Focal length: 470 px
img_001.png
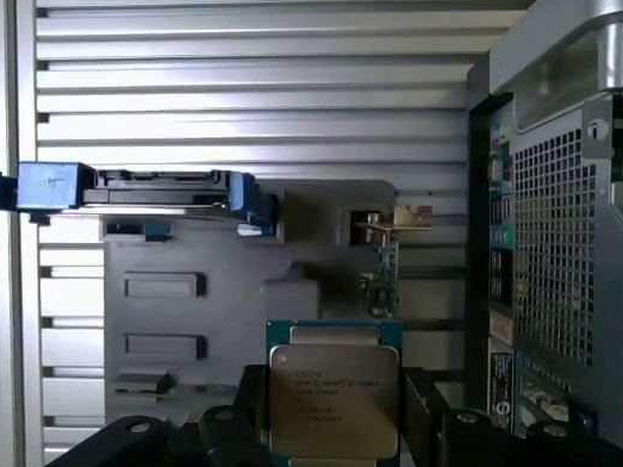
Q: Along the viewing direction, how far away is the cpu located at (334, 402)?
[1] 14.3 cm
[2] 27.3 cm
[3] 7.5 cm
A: 1
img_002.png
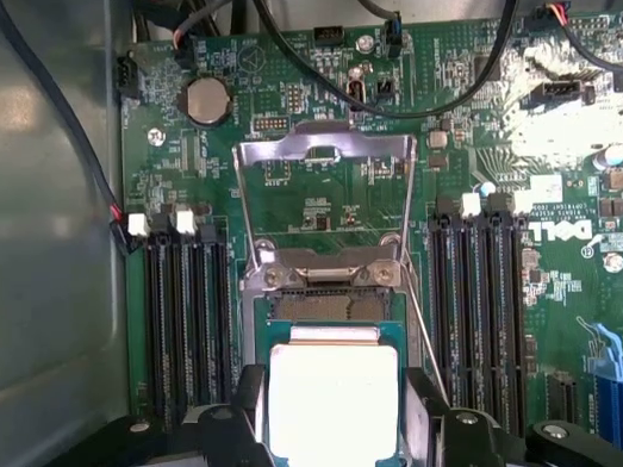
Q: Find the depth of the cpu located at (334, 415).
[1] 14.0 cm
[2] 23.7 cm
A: 1
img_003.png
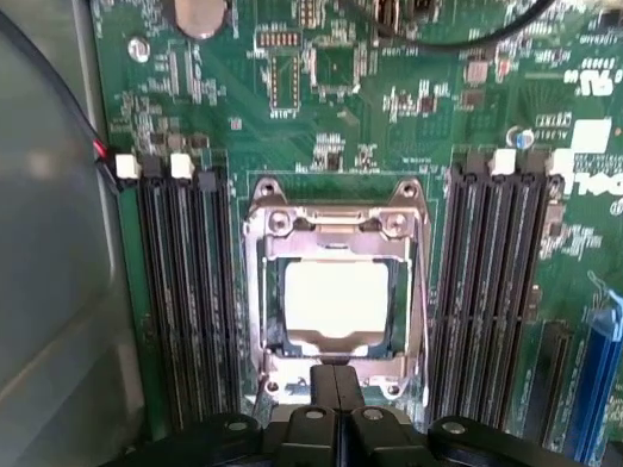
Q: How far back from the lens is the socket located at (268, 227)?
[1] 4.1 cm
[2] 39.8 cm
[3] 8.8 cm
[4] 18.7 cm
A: 4
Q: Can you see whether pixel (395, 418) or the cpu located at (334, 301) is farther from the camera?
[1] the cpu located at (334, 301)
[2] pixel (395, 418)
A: 1
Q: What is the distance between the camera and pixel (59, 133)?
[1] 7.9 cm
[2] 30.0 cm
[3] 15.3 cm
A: 3
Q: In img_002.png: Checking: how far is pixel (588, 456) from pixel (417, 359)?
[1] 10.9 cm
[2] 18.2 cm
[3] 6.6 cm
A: 1
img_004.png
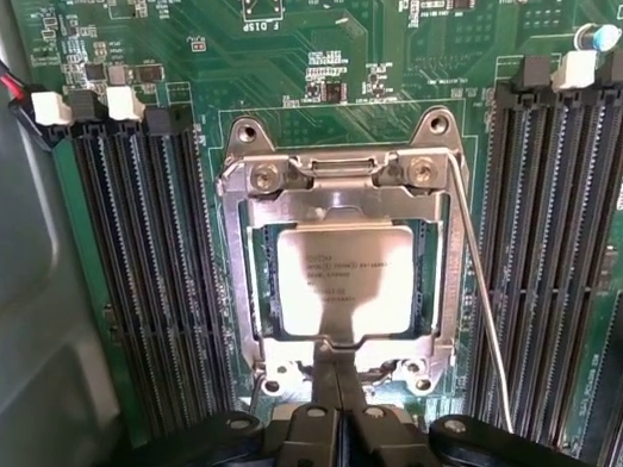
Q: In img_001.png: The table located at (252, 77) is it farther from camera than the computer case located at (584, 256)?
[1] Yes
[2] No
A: 1
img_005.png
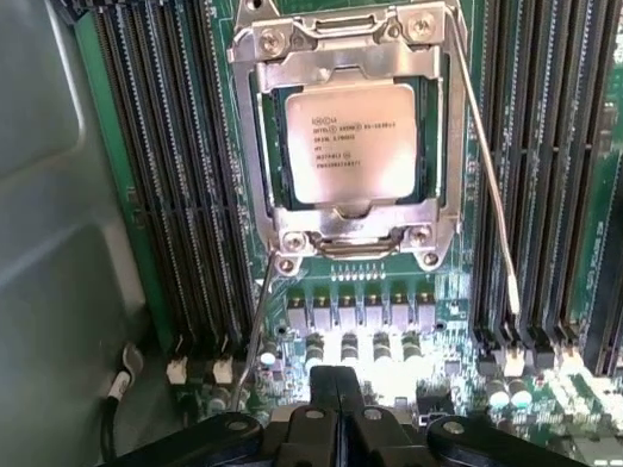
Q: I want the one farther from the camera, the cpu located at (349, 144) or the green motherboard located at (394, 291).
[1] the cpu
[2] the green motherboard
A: 2
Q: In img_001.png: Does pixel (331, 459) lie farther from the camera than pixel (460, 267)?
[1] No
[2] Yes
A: 1
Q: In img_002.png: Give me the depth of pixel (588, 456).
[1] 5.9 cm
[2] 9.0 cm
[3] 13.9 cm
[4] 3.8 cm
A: 2
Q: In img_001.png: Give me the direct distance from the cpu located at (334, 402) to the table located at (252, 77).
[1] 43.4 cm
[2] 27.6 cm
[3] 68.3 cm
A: 2
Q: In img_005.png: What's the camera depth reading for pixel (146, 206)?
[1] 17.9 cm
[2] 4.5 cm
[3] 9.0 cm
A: 1
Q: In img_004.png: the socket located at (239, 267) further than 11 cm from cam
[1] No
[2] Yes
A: 2
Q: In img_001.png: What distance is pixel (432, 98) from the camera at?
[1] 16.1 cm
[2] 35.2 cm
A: 2
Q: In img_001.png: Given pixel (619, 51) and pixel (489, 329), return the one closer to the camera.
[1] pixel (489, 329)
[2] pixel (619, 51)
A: 2
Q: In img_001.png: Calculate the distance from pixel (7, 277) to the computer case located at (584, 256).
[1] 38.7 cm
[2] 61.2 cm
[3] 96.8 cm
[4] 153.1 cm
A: 1
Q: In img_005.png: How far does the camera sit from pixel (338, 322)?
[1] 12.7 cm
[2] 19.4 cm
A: 2
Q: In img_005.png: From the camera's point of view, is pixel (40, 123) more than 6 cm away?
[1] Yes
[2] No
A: 1
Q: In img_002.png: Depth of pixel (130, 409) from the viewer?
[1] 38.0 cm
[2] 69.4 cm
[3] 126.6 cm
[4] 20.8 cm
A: 4
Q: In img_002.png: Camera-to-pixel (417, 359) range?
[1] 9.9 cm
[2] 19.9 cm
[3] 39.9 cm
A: 2
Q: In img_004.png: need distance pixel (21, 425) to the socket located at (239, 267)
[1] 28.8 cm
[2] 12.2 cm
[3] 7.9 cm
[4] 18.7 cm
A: 3
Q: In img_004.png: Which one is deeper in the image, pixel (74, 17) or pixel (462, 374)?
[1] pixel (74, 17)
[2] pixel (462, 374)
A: 2
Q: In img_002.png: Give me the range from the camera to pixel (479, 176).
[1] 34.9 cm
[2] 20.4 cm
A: 2
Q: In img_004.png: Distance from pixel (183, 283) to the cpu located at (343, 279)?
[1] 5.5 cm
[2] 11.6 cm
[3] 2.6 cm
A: 1
